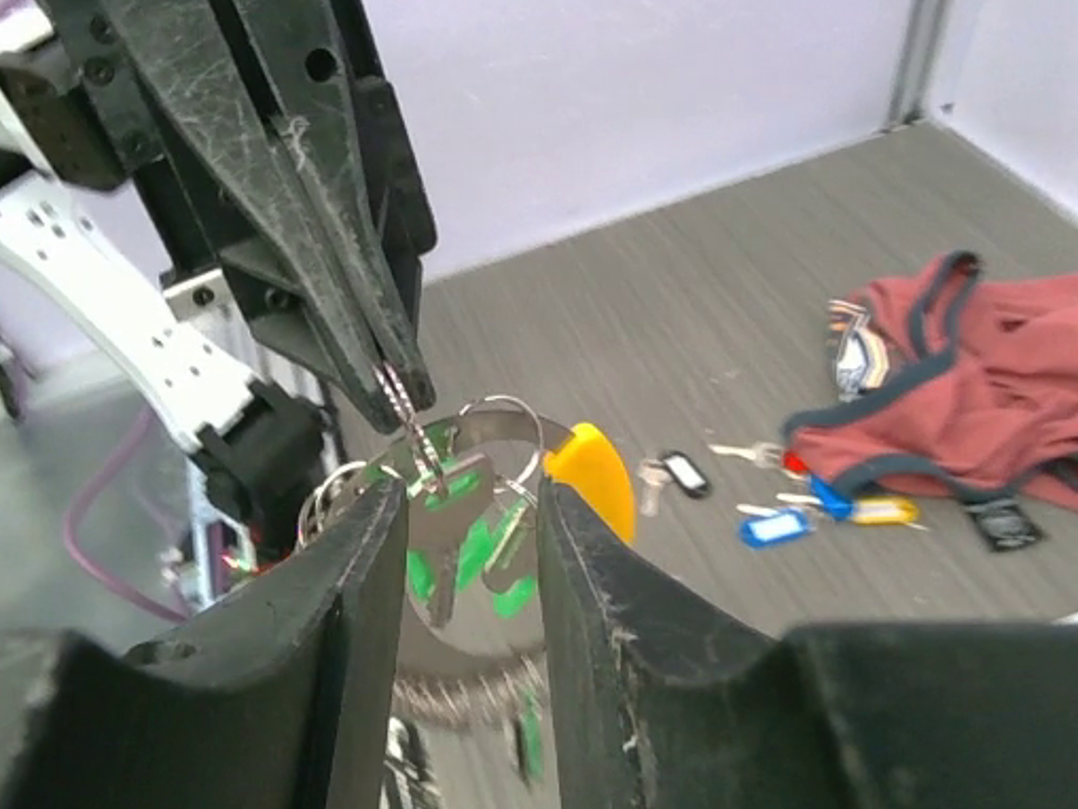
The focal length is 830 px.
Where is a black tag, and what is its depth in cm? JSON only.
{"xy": [1004, 526], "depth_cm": 57.5}
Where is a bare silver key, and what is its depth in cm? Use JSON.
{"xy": [651, 473], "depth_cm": 65.6}
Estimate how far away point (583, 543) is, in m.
0.111
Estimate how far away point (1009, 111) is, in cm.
83.3
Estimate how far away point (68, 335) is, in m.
0.835
